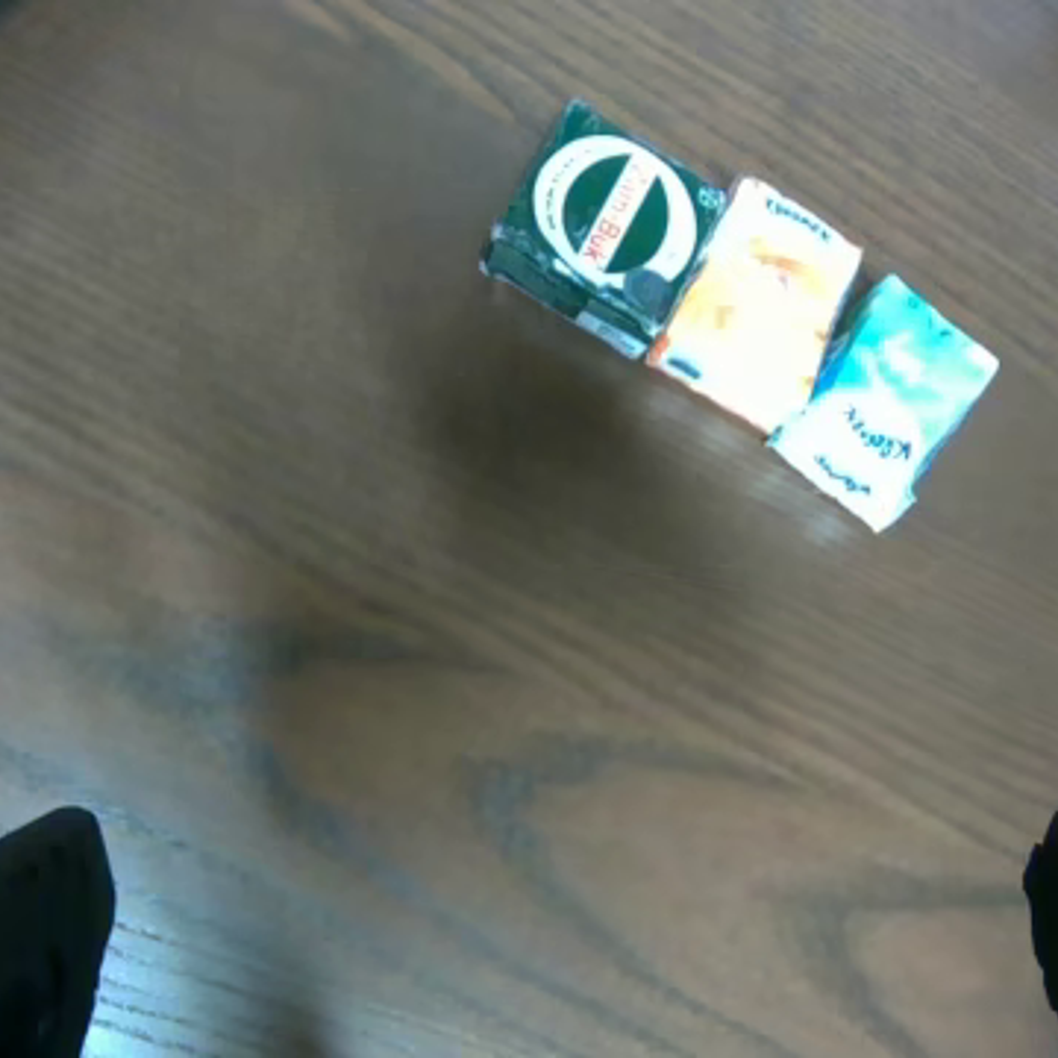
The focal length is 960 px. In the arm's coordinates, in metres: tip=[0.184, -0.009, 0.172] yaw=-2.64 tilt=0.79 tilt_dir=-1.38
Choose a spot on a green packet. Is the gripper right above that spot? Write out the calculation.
Green packet: pixel (603, 224)
Going straight down, the gripper lands at: (360, 829)
Error right in the image ≈ 0.060 m
Error up in the image ≈ 0.187 m
Image right, in the arm's axes = (cos(yaw), sin(yaw)) = (cos(-2.64), sin(-2.64)) = (-0.877, -0.481)
Image up, in the arm's axes = (-sin(yaw), cos(yaw)) = (0.481, -0.877)
Move = error right × image right + error up × image up = 0.060 × (-0.877, -0.481) + 0.187 × (0.481, -0.877) = (0.037, -0.193) m
Goal = tip + move = (0.184, -0.009) + (0.037, -0.193) = (0.221, -0.202) m
Length of the move = √(0.037² + (-0.193)²) = 0.197 m
Lined up (within 0.02 m)? 0.197 ≥ 0.02, so no
